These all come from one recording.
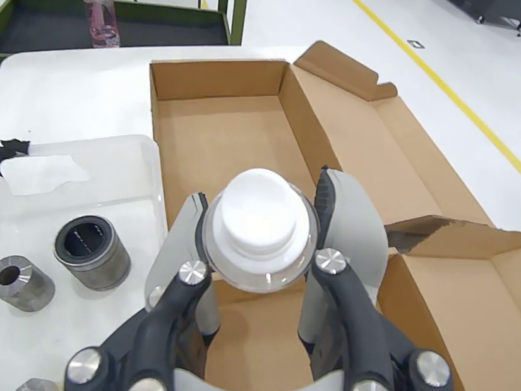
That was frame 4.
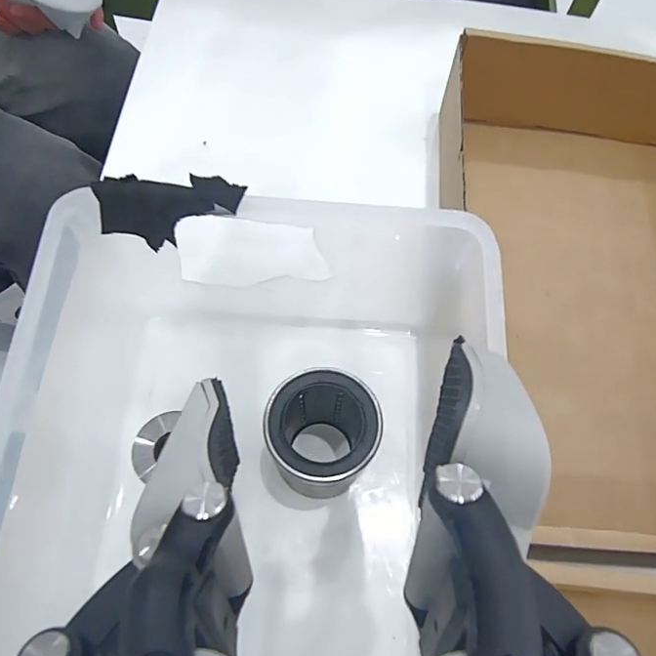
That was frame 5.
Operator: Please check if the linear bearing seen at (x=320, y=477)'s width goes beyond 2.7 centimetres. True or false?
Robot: True.
